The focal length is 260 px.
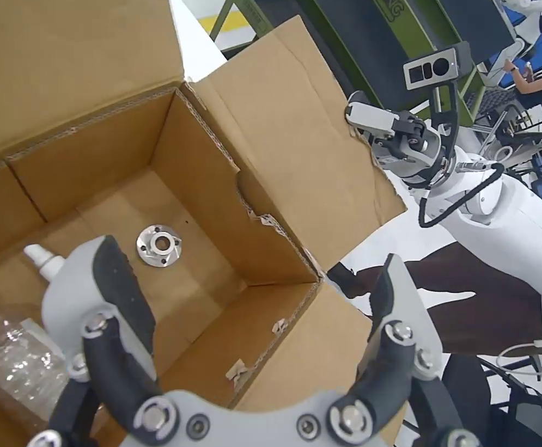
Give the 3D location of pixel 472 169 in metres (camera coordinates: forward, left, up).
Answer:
(0.333, -0.251, 0.068)

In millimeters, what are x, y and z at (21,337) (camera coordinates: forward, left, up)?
(234, 258, -117)

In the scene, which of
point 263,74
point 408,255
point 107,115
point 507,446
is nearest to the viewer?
point 107,115

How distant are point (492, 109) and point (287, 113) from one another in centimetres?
303.5

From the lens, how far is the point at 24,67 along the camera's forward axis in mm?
152

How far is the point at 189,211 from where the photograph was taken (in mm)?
369

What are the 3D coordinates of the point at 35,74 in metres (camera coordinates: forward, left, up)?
(0.158, 0.153, 0.098)

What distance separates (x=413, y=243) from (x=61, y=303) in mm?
2052

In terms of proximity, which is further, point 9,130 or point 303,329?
point 303,329

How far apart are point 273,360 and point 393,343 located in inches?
5.90

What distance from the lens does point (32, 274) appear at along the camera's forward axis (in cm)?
25.7

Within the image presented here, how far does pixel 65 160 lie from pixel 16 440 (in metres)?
0.25

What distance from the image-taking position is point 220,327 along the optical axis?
316mm

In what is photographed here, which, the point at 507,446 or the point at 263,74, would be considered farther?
the point at 507,446

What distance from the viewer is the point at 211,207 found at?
0.33 metres

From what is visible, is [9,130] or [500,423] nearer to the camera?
[9,130]

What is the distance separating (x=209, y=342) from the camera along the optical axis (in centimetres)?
29.7

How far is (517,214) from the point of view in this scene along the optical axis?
36.5 cm

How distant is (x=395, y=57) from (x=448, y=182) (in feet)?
3.11

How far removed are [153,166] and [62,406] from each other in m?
0.34

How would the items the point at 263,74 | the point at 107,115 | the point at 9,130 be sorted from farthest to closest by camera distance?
1. the point at 263,74
2. the point at 107,115
3. the point at 9,130

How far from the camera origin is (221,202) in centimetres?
30.5

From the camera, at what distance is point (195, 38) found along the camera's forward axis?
46.7 centimetres
